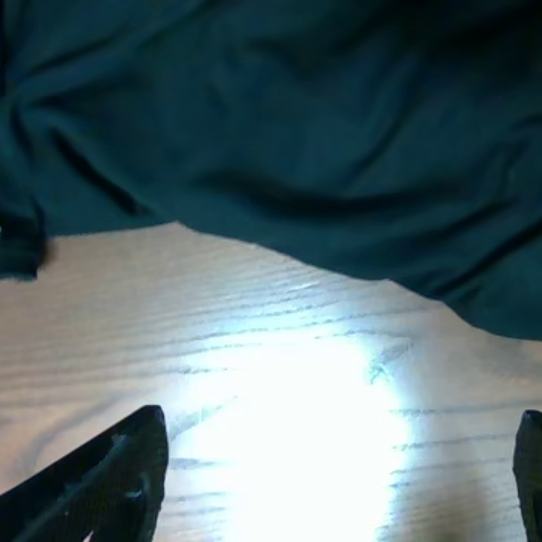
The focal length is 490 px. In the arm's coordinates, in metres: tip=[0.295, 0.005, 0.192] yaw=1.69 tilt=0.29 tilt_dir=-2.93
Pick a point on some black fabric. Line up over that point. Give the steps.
Black fabric: pixel (488, 151)
Spot straight below the gripper: (353, 280)
Offset right in the image ≈ 0.077 m
Offset up in the image ≈ 0.077 m
Image right, in the arm's axes = (cos(yaw), sin(yaw)) = (cos(1.69), sin(1.69)) = (-0.119, 0.993)
Image up, in the arm's axes = (-sin(yaw), cos(yaw)) = (-0.993, -0.119)
Move = offset right × image right + offset up × image up = 0.077 × (-0.119, 0.993) + 0.077 × (-0.993, -0.119) = (-0.086, 0.067) m
Target = tip + move = (0.295, 0.005) + (-0.086, 0.067) = (0.209, 0.072) m
Length of the move = √((-0.086)² + 0.067²) = 0.109 m
Lined up to begin with (within 0.02 m)? 0.109 ≥ 0.02, so no
